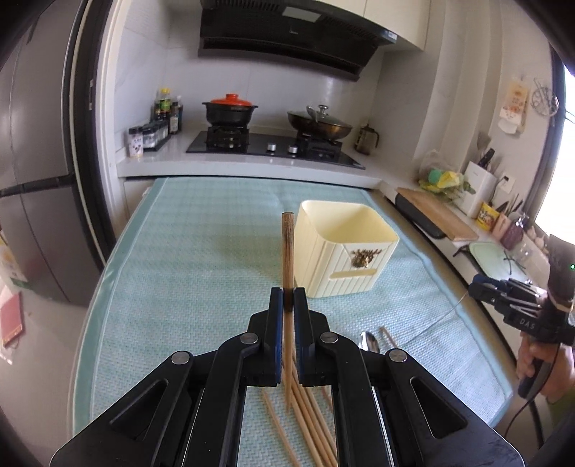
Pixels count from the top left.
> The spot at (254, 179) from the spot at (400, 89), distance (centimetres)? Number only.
96.8
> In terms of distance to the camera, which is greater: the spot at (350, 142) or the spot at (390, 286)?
spot at (350, 142)
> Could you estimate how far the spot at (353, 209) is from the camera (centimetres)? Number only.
42.7
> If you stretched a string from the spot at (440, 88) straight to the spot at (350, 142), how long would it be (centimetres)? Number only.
69.9
